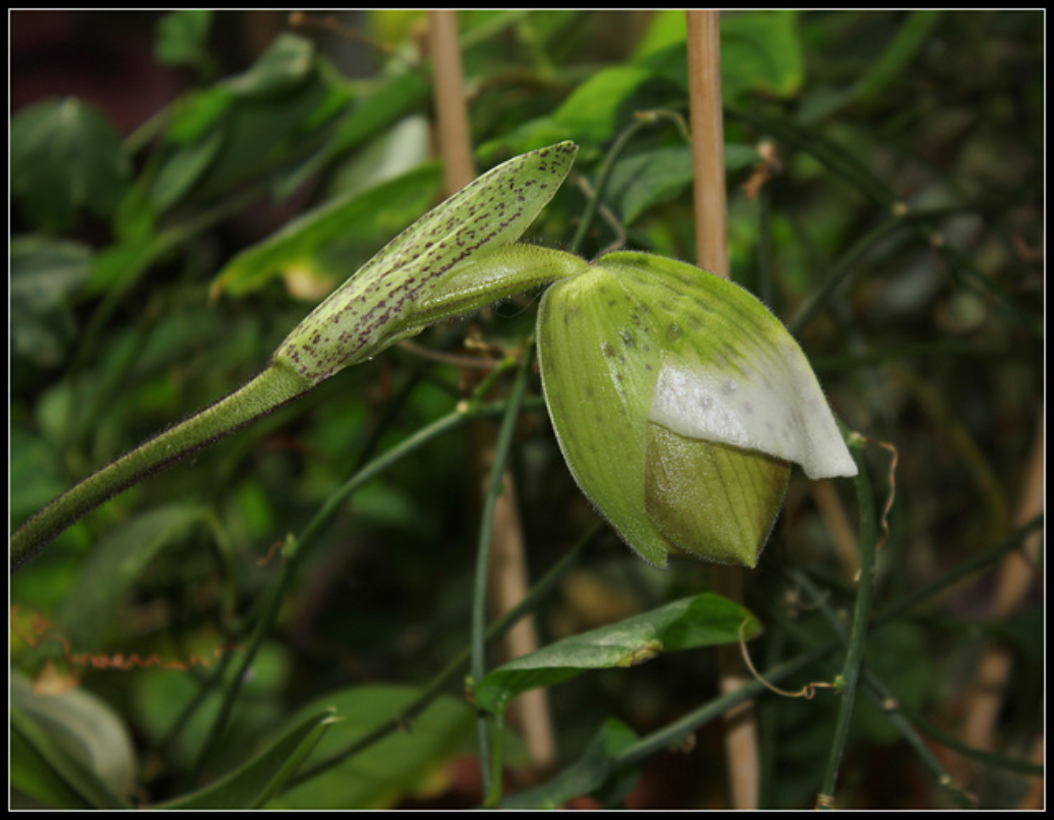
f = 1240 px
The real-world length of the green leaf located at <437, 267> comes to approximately 0.051 meters.
